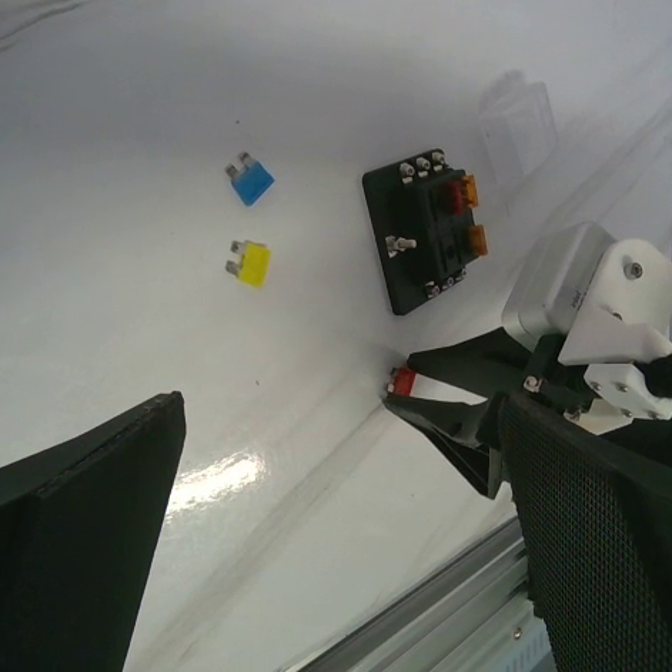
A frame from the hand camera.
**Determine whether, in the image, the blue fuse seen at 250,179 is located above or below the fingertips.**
Above.

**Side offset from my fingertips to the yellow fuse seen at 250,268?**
0.036 metres left.

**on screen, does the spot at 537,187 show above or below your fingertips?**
Above.

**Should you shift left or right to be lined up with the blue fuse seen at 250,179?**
Left.

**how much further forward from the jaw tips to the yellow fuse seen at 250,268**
0.109 metres.

